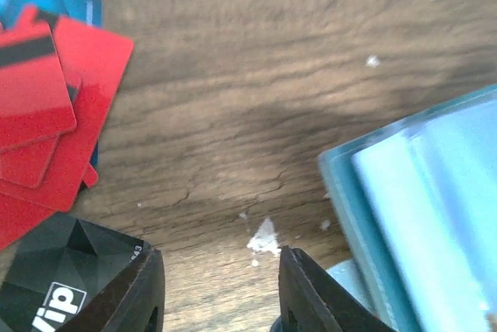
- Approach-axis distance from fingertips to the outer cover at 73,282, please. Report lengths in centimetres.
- 3.6 centimetres
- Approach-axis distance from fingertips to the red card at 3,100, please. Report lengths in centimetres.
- 7.4 centimetres
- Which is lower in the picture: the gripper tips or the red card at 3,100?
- the gripper tips
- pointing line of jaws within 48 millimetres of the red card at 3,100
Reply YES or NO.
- NO
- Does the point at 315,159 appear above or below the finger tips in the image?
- above
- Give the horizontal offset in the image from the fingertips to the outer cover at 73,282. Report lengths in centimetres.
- left: 6.4 centimetres
